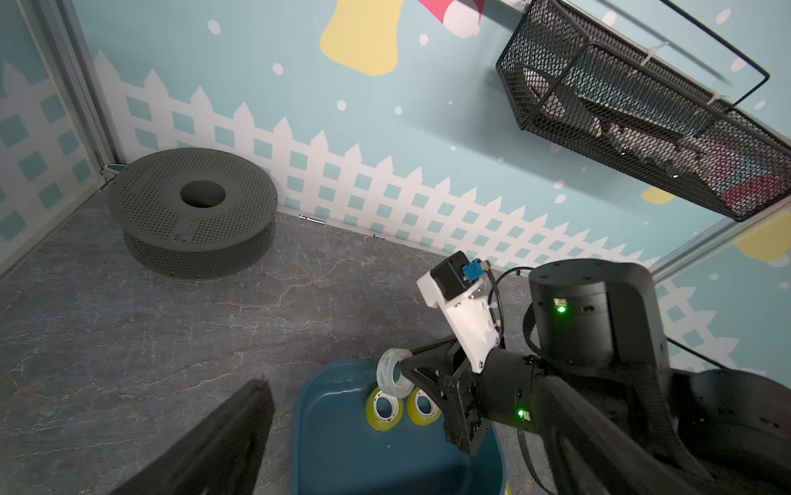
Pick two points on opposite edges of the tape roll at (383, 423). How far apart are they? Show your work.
Real span ≈ 4.9 cm
Edge pixels: (365, 402), (399, 420)
Apparent span = sqrt((399 - 365)^2 + (420 - 402)^2) = 38 px
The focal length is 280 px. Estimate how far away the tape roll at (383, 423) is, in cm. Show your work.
Depth = focal length * real span / apparent span = 280 * 4.9 / 38 = 36.1 cm
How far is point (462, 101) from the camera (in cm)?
43.3
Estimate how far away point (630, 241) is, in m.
0.656
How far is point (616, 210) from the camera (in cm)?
59.2
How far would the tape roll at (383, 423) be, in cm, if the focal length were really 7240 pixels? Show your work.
Depth = focal length * real span / apparent span = 7240 * 4.9 / 38 = 933.6 cm
